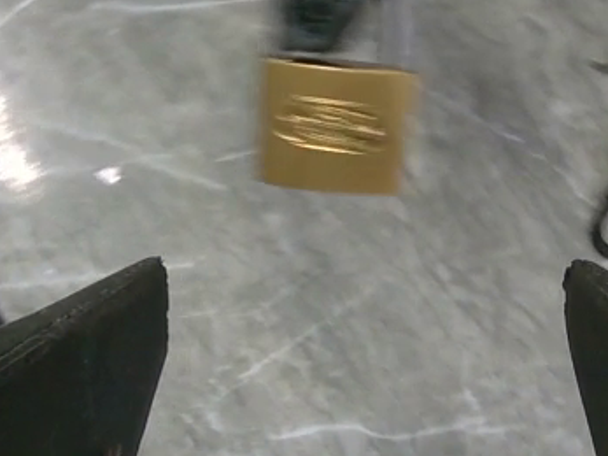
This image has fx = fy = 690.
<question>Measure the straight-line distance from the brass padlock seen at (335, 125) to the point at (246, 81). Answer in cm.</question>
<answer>That's roughly 19.2 centimeters.</answer>
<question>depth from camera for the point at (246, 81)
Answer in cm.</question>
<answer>I'd say 34.4 centimeters.</answer>
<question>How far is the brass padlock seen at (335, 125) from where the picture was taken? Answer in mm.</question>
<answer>About 162 millimeters from the camera.</answer>
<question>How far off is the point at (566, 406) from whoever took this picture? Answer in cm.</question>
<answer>The camera is 36.0 centimeters from the point at (566, 406).</answer>
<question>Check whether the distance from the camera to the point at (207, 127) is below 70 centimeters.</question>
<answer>yes</answer>
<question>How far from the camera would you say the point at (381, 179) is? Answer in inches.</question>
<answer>Roughly 6.3 inches.</answer>
